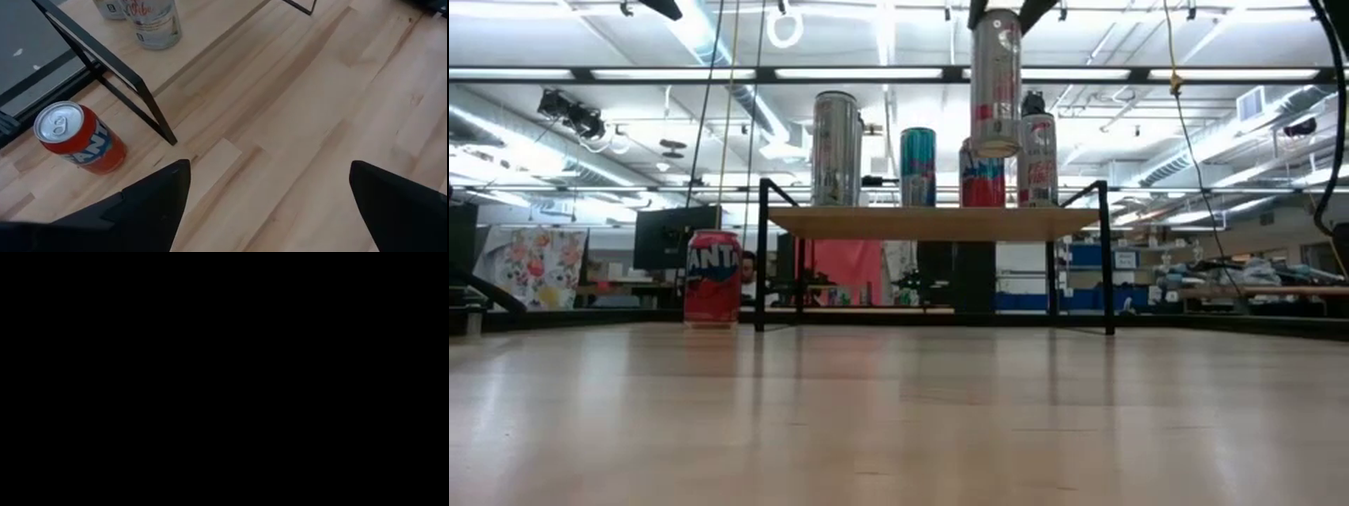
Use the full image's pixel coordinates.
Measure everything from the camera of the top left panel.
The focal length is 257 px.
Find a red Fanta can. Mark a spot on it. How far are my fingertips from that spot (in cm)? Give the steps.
Where the fingertips would meet: at (273, 172), depth ≈ 11.0 cm
Red Fanta can: at (77, 136), depth ≈ 29.1 cm
Forward = object depth − fingertip depth = 29.1 − 11.0 = 18.1 cm
Right of the fingertips ≈ -20.6 cm
Down from the fingertips ≈ -0.9 cm
Distance = √(forward² + right² + down²) = √(18.1² + (-20.6)² + (-0.9)²) = 27.4 cm
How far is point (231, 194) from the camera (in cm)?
38.7
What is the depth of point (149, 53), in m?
0.309
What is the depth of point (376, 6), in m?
0.575
